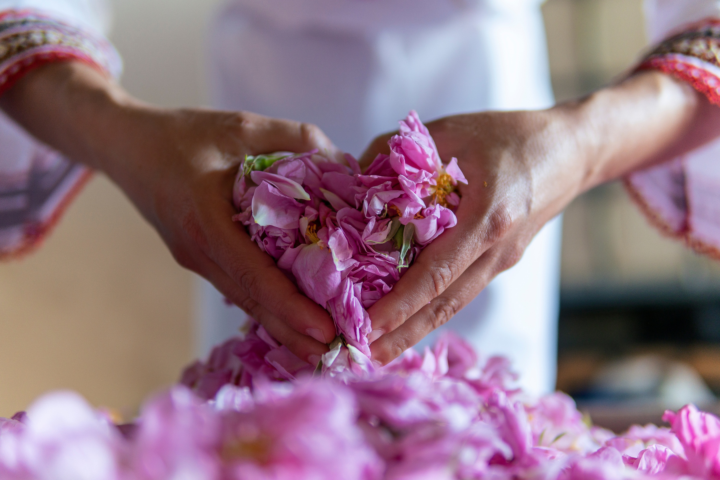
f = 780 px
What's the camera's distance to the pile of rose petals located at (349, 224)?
Around 41.5 cm.
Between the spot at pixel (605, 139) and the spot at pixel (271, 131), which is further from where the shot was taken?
The spot at pixel (605, 139).
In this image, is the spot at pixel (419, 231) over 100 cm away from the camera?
Nope.
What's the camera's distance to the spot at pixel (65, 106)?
Around 58.3 cm.
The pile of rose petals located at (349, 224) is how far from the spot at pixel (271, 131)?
Around 9.9 cm.
